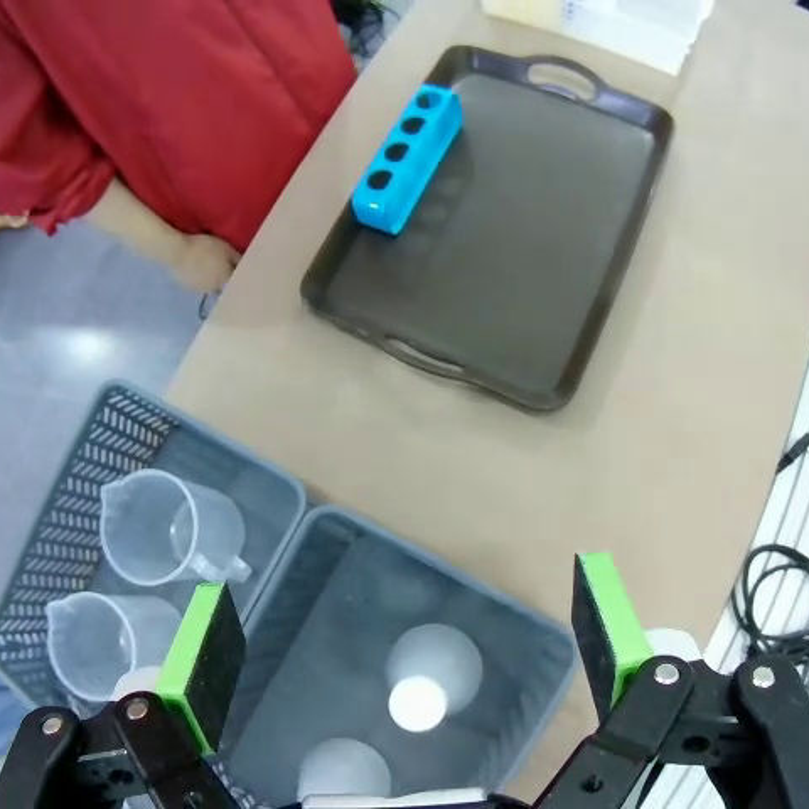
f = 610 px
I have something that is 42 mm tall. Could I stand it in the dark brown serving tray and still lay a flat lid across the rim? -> No.
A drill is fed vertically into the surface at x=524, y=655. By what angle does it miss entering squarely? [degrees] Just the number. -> 2
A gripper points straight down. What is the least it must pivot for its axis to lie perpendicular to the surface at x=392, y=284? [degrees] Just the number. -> 0
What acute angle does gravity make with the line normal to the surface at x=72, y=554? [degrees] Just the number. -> 88
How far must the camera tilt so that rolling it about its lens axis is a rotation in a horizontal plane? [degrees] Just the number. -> 16
